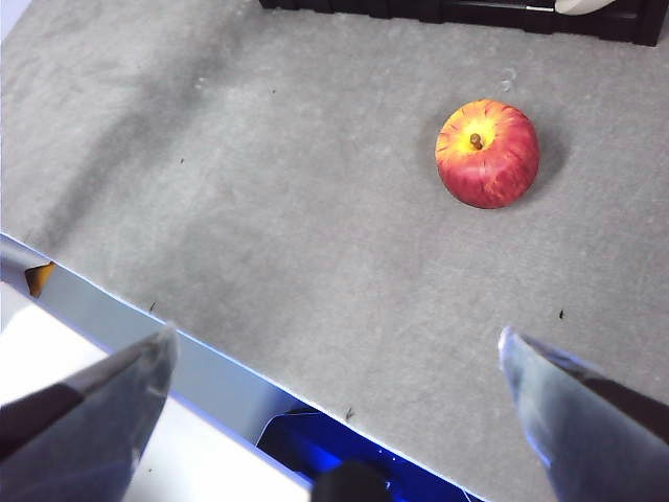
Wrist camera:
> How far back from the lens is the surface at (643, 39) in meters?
0.363 meters
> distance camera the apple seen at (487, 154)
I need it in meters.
0.312 meters
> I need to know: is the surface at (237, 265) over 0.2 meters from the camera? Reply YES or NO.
YES
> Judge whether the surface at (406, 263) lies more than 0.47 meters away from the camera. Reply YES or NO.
NO
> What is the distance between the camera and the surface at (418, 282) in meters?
0.362 meters
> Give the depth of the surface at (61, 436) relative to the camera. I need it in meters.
0.083 meters
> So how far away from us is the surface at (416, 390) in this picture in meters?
0.334 meters
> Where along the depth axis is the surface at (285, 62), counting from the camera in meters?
0.499 meters
